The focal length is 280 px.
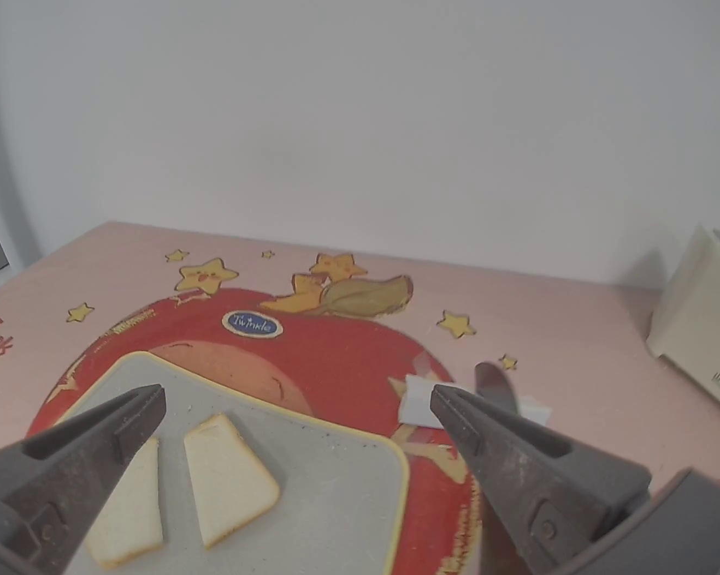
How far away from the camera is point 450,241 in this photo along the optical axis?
0.395 meters

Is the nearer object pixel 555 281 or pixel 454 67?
pixel 454 67

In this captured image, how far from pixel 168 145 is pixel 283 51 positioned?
0.237 meters

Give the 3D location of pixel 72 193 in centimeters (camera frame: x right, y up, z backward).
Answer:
(-62.5, 19.5, -39.9)

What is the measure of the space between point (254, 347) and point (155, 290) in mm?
164

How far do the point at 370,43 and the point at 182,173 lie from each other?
1.107 feet

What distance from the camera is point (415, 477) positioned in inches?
6.93

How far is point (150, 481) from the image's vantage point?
0.136m

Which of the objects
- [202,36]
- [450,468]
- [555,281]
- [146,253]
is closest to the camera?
[450,468]

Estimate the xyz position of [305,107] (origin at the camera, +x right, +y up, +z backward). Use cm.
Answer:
(-6.1, 22.7, -31.0)

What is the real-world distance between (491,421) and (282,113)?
378 millimetres

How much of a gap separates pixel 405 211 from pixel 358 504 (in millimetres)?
328

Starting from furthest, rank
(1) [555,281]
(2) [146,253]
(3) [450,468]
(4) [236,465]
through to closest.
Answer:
(1) [555,281] > (2) [146,253] > (3) [450,468] > (4) [236,465]

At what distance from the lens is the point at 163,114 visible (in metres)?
0.314

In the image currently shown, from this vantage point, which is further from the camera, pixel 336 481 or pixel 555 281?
pixel 555 281

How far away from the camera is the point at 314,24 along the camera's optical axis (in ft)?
0.822

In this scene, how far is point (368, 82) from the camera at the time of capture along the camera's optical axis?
289 millimetres

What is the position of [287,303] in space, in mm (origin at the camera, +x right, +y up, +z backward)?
(-79, -19, -307)

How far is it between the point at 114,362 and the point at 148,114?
38.3 centimetres

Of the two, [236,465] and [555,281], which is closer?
[236,465]

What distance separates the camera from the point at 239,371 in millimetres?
226

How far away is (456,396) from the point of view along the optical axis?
99 mm

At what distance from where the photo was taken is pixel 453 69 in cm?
27.3
